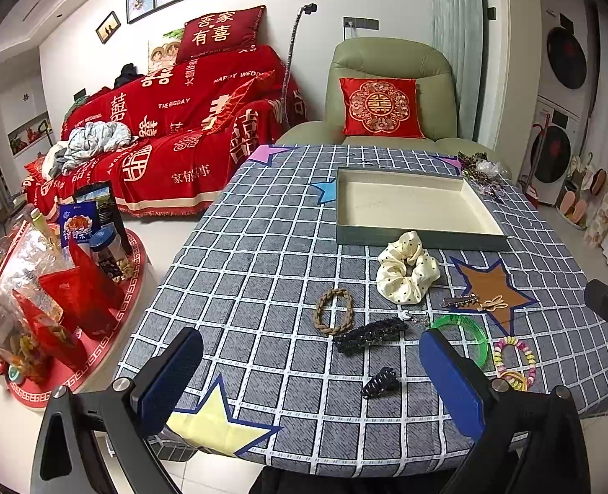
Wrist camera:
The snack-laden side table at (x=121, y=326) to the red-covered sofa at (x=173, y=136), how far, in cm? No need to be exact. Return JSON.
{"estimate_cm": 124}
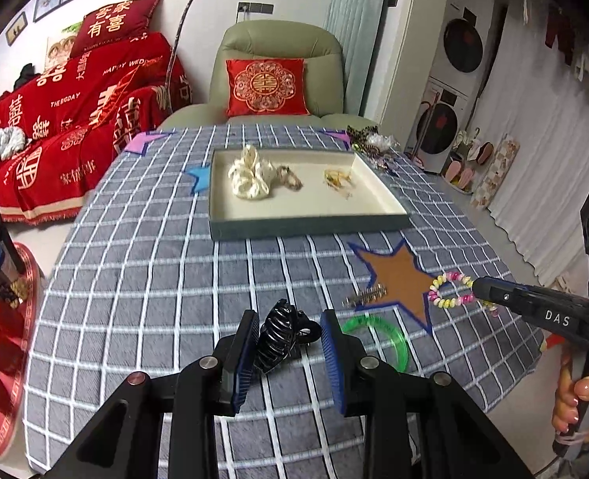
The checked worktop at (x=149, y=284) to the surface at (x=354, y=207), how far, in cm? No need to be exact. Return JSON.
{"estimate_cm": 31}
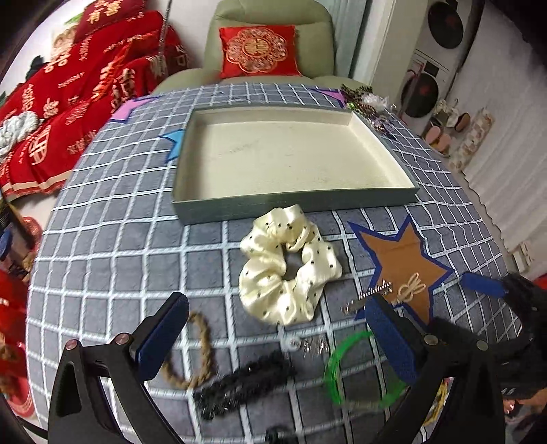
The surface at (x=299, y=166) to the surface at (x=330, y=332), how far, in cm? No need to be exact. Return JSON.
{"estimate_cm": 20}
